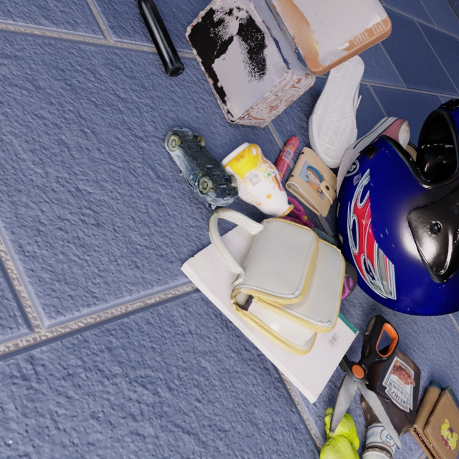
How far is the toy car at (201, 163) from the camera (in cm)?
72.6
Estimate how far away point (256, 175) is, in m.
0.749
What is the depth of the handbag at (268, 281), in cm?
68.5
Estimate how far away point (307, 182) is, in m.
0.924
